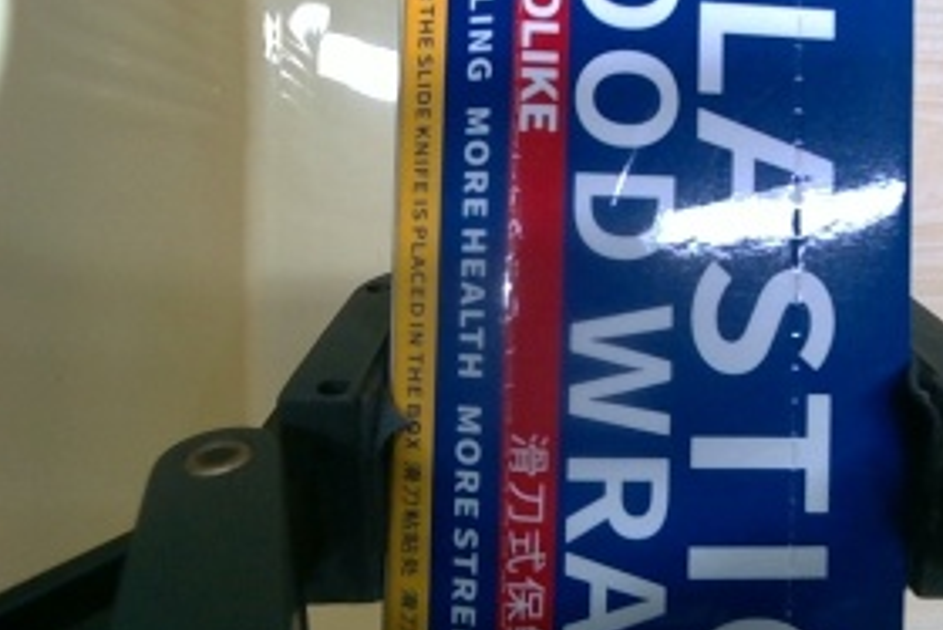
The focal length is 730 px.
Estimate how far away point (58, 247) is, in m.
0.154
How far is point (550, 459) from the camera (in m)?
0.075
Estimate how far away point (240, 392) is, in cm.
27.5
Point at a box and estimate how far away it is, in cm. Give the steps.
Location: (651, 331)
Edge pixels: (395, 266), (907, 275)
Size in the image = √((907 − 395)² + (275 − 266)²) = 512 px
Physical size ≈ 5.4 cm
Depth = focal length × physical size ÷ size in the image = 730 × 5.4 ÷ 512 = 7.7 cm
